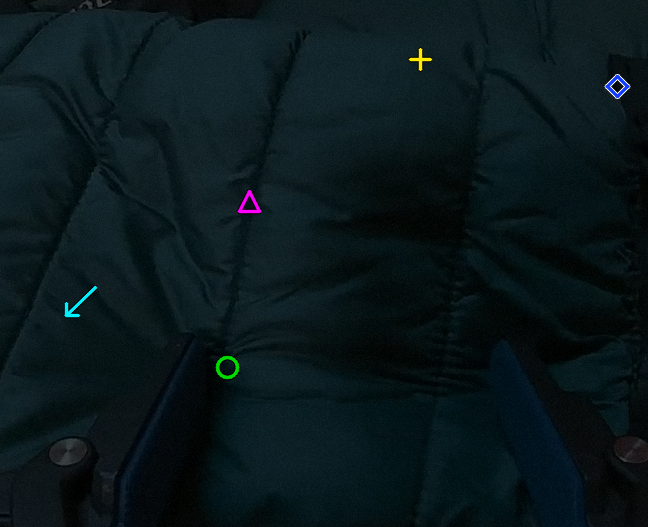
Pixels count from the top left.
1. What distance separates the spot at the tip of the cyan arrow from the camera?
Its depth is about 102mm.
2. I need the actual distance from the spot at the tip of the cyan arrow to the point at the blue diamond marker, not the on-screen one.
My estimate is 145mm.
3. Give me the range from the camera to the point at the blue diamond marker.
That's 120mm.
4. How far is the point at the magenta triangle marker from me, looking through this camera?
Around 116mm.
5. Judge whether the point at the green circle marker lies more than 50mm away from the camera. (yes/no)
Yes
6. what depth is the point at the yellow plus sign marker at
Somewhere near 127mm.
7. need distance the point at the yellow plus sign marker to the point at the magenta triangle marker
57mm or so.
